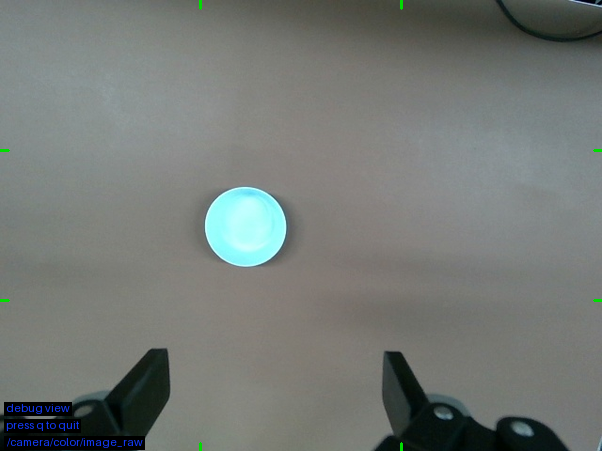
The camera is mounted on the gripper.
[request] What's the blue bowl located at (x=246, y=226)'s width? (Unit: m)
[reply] 0.123 m
